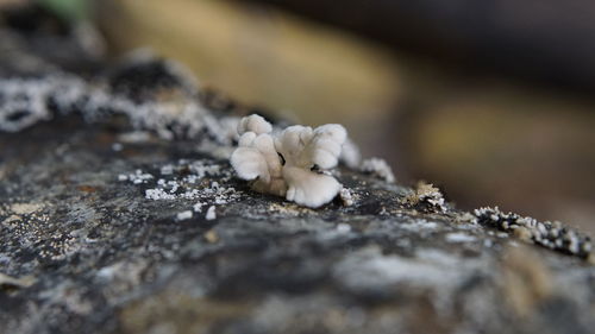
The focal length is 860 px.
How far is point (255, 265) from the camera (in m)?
0.130
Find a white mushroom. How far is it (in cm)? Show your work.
Location: (289, 159)
Opposite edges: (236, 149), (340, 184)
Size in pixels = sqrt((340 - 236)^2 + (184 - 149)^2) = 110 px
Physical size: about 2.0 cm
Depth = focal length * physical size / size in pixels = 860 * 2.0 / 110 = 15.6 cm
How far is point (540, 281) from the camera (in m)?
0.124
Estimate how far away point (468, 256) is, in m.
0.130
